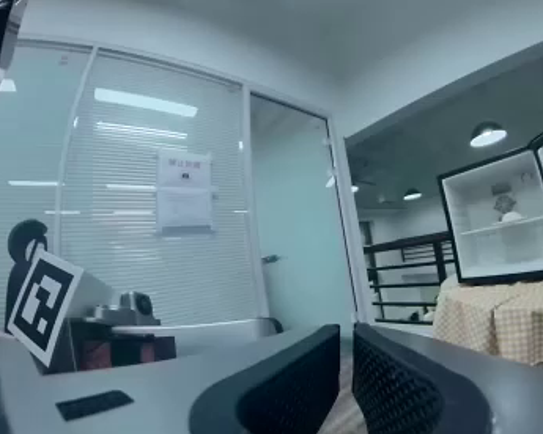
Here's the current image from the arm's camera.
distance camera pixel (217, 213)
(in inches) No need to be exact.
61 inches.
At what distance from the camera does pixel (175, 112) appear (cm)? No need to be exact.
152 centimetres.
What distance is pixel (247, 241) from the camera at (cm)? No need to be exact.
162 centimetres.
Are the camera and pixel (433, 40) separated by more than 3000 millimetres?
No.
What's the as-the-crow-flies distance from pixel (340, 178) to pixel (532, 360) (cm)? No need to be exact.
201 centimetres.
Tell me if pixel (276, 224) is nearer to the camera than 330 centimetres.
Yes.
